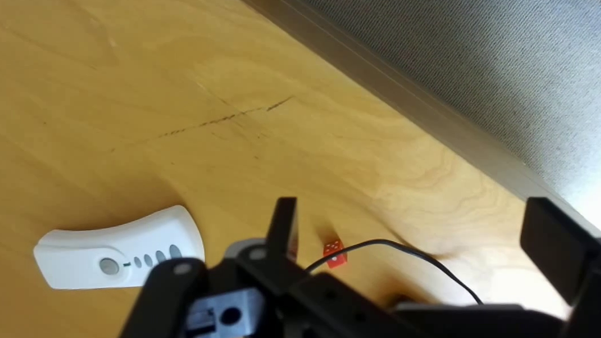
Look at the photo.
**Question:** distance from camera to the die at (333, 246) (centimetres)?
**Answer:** Roughly 34cm.

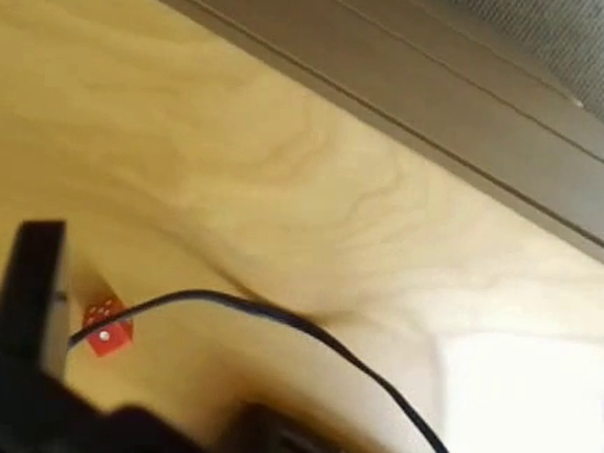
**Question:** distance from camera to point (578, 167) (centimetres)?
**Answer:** Roughly 57cm.

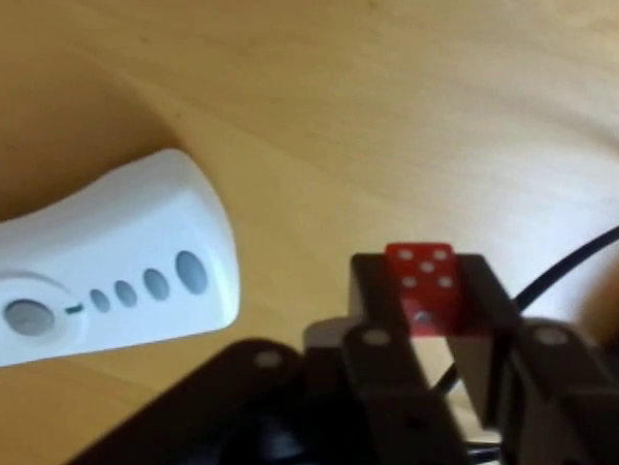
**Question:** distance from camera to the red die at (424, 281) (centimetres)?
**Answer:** Roughly 16cm.

